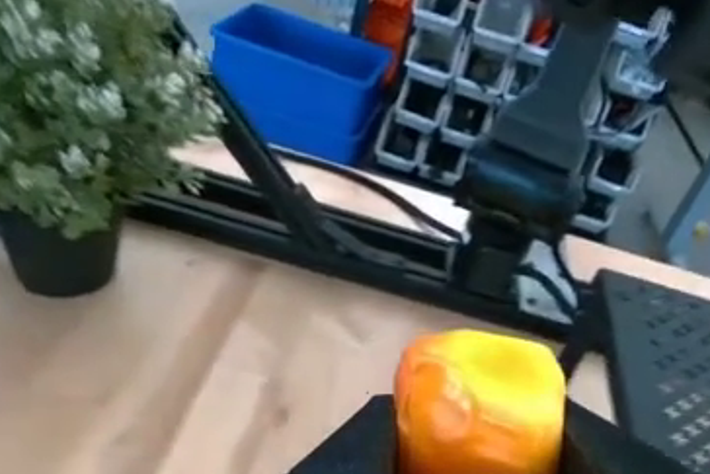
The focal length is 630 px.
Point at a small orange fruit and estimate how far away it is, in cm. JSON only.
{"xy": [480, 379], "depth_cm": 8.7}
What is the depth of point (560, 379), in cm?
9.2
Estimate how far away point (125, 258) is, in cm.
47.1
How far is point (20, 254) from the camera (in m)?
0.393
